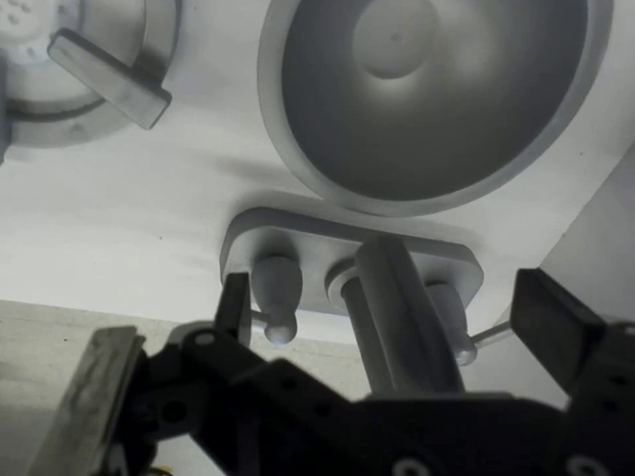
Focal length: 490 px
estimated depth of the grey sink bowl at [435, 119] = 255mm
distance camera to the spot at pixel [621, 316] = 255mm
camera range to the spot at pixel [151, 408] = 104mm
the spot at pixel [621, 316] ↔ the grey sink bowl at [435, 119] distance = 138mm
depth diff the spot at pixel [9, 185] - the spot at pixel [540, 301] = 95mm
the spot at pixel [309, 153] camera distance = 245mm
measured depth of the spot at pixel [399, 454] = 74mm
